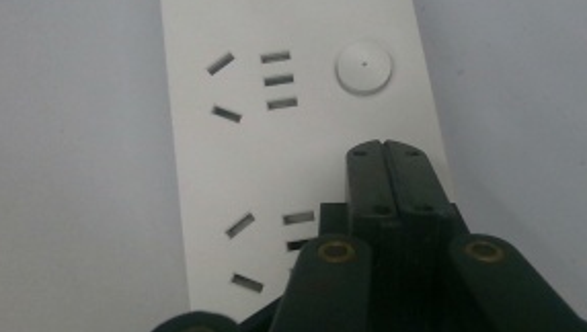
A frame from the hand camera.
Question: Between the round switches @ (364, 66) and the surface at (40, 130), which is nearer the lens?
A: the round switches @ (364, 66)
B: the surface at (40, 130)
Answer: A

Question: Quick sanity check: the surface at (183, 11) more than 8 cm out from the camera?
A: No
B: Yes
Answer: B

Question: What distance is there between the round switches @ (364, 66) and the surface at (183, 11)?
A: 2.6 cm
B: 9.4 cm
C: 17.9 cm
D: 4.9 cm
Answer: D

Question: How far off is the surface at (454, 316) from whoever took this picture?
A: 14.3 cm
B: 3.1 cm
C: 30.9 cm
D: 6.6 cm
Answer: D

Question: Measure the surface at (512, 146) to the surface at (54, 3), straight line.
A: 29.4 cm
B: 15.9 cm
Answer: B

